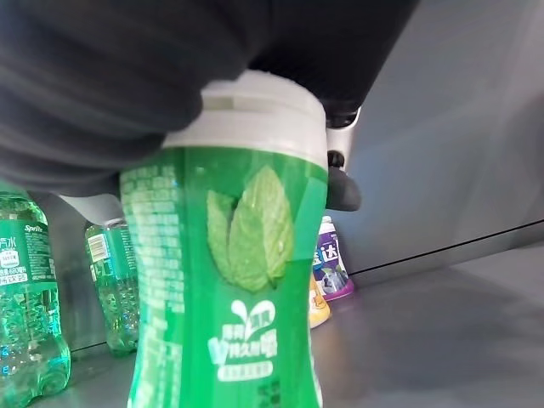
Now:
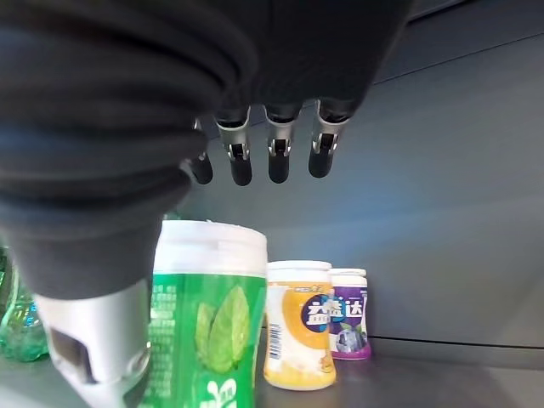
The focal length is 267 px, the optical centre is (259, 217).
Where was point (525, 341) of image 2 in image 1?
[478, 233]
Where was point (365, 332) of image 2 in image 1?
[344, 270]
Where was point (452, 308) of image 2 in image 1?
[412, 225]
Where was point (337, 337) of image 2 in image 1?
[322, 282]
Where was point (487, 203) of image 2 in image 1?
[418, 123]
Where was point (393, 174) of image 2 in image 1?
hidden
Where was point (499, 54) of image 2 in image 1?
out of view
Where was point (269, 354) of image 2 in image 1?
hidden
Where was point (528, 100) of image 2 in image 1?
[431, 19]
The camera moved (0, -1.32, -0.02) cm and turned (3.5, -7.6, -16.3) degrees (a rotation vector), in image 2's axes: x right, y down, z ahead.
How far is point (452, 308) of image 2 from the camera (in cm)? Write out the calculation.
In image 1: (412, 225)
Lens distortion: small
Corrected for the turn = (412, 225) rotated by (-3.5, 7.6, 16.3) degrees = (452, 295)
Parallax in y = 295 - 308 = -13 px
Pixels from centre = 295 - 217 = 78 px
Depth = (focal length * move down - pixels from centre * move ahead) / parallax = (267 * (-1.32) - 78 * (-0.02)) / (-13) = (-352.44 - (-1.56)) / (-13) = -350.88 / (-13) = 27.0 cm
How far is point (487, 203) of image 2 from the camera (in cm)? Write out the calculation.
In image 1: (418, 123)
Lens distortion: small
Corrected for the turn = (418, 123) rotated by (-3.5, 7.6, 16.3) degrees = (487, 190)
Parallax in y = 190 - 203 = -13 px
Pixels from centre = 190 - 217 = -27 px
Depth = (focal length * move down - pixels from centre * move ahead) / parallax = (267 * (-1.32) - (-27) * (-0.02)) / (-13) = (-352.44 - 0.54) / (-13) = -352.98 / (-13) = 27.2 cm
